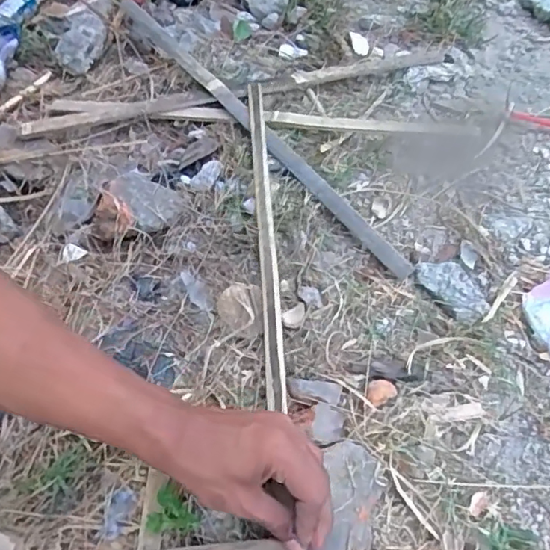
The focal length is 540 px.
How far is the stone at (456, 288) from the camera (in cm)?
52.6
